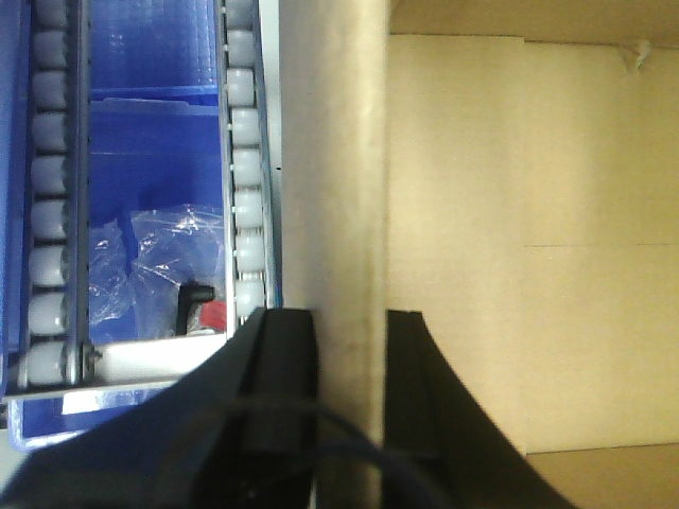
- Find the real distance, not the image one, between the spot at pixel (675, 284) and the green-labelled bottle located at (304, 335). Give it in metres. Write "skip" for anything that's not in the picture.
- skip
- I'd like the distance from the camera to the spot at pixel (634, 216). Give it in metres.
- 0.348 metres
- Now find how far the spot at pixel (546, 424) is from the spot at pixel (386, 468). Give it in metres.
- 0.304 metres
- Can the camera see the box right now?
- Yes
